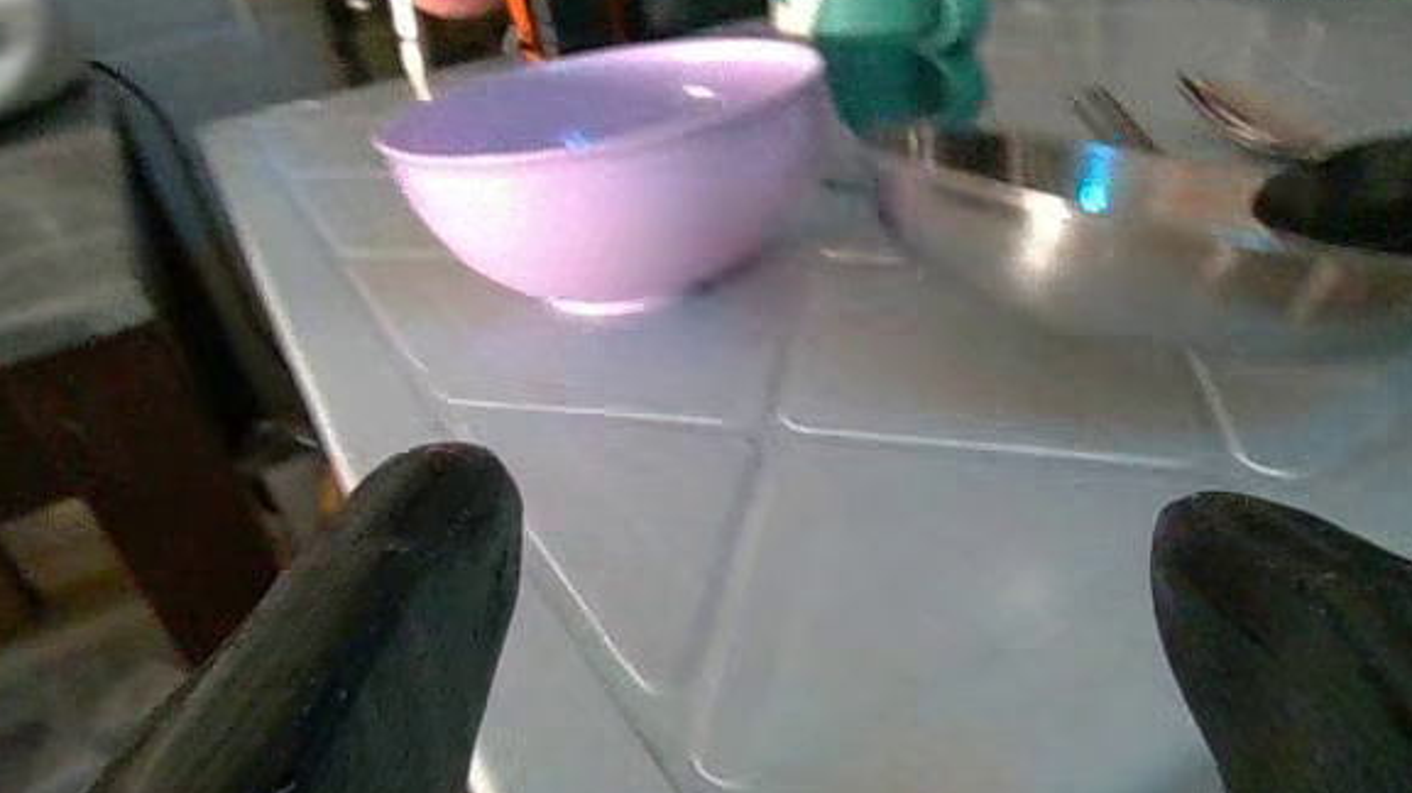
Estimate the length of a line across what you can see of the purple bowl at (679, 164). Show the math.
Actual size ≈ 11.9 cm
Edges: (429, 224), (822, 130)
Apparent size = √((822 - 429)² + (224 - 130)²) = 404 px
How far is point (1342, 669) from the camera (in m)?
0.071
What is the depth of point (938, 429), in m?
0.241
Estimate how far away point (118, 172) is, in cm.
58.6
